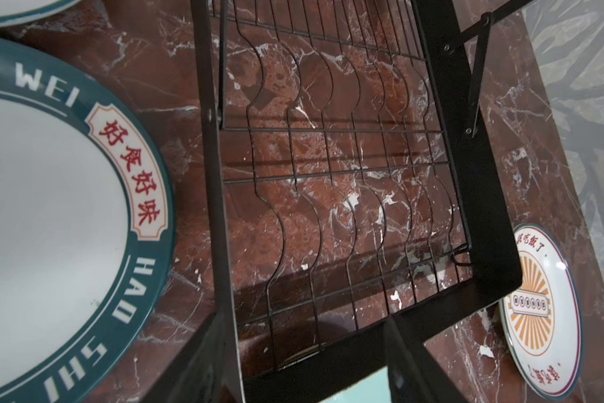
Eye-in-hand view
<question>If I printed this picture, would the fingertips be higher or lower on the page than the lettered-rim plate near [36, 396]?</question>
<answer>Higher</answer>
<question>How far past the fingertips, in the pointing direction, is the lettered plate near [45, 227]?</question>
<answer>Around 7 centimeters</answer>
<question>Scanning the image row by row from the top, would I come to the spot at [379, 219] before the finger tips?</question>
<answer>Yes</answer>
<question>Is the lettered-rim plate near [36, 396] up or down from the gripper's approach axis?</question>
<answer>Down</answer>
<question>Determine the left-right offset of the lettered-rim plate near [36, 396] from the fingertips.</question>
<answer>Left 14 centimeters</answer>
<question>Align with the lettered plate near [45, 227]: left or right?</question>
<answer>Left</answer>
